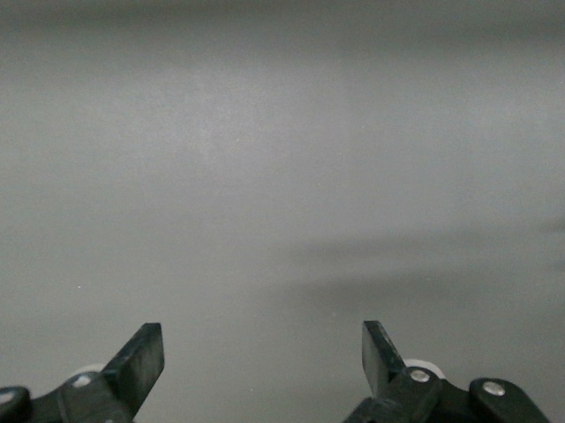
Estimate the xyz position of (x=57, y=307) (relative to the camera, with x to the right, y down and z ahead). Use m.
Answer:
(-0.355, 0.145, 0.529)

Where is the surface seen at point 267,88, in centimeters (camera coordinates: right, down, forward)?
(-2.6, -18.3, 49.2)

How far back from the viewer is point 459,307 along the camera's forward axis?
0.535m

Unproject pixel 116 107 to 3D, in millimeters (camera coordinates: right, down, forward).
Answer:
(-244, -156, 493)

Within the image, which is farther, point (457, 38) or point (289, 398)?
point (289, 398)

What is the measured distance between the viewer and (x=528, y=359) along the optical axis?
1.797 feet

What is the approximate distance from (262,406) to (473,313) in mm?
370

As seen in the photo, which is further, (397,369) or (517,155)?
(517,155)

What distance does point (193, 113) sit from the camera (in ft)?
1.624

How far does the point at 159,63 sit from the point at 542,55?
1.808 feet

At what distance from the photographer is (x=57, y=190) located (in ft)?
1.662

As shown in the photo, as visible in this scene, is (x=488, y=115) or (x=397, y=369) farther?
(x=488, y=115)

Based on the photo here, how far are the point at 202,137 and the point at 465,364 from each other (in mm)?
546

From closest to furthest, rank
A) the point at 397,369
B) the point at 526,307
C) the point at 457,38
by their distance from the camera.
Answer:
the point at 397,369
the point at 457,38
the point at 526,307

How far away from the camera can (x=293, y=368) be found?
54.6 cm

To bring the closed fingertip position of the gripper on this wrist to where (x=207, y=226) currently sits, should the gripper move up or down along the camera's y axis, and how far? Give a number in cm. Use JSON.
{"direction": "up", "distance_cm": 4.6}

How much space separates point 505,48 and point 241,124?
0.396 metres

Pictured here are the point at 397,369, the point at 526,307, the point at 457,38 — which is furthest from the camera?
the point at 526,307

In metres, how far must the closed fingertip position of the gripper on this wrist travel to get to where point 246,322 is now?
0.389

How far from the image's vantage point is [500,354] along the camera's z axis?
54.6 cm

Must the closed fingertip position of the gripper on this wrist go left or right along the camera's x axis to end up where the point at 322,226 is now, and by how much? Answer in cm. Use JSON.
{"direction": "right", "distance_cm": 6.7}

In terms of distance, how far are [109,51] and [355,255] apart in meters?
0.466

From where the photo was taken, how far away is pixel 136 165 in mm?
503

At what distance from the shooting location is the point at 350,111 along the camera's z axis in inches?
19.57

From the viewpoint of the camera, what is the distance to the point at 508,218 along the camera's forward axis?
519 mm

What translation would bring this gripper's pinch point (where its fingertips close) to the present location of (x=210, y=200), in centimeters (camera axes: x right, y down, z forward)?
(-10.1, -8.4, 34.6)

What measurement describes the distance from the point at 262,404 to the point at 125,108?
1.662 ft
